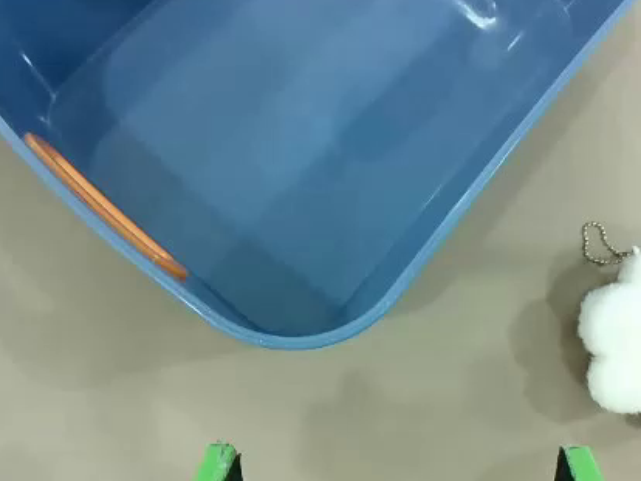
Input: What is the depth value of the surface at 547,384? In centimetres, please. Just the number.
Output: 24.6
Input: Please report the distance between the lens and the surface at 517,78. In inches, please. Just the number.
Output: 10.9
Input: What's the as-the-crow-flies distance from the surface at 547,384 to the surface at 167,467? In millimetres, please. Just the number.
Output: 181
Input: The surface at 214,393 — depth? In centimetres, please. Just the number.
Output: 23.8
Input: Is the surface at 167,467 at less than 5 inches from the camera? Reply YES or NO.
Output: NO
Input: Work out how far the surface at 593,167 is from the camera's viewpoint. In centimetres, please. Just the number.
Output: 27.5
